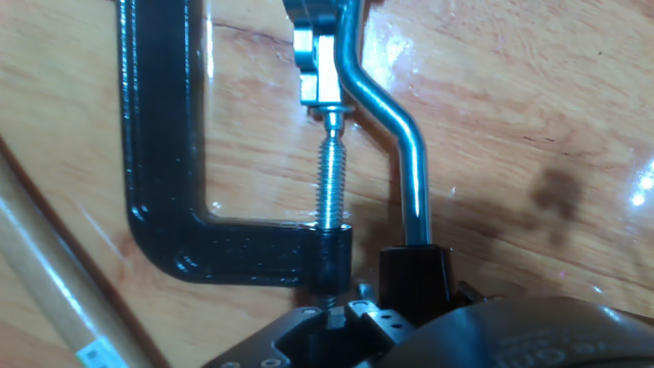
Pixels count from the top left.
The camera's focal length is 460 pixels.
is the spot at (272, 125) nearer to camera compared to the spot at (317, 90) nope
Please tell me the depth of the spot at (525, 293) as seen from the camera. 284 millimeters
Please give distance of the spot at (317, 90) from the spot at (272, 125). 64 millimeters
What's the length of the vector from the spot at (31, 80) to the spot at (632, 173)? 360 millimeters
